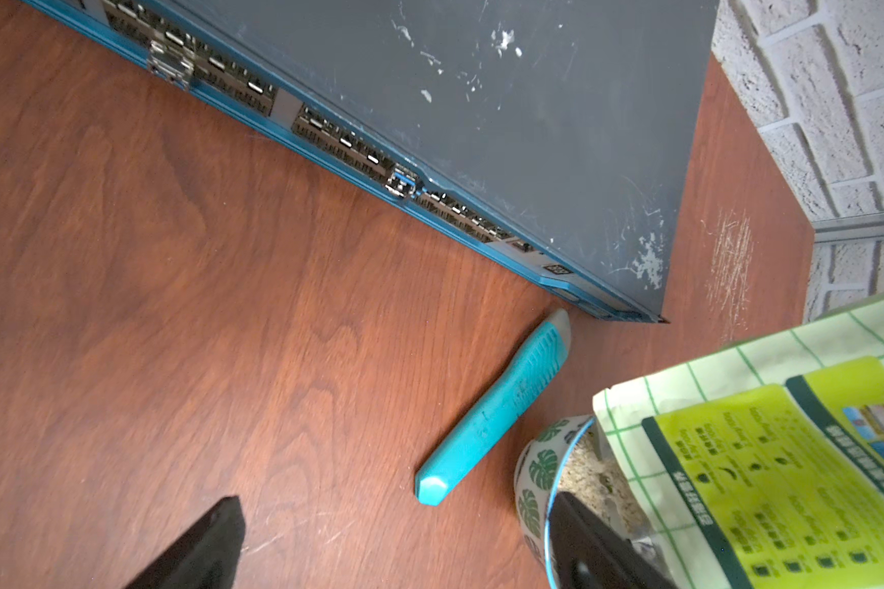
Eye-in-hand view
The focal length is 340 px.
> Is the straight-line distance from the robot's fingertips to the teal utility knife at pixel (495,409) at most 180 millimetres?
Yes
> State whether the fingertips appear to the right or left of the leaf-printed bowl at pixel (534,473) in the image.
left
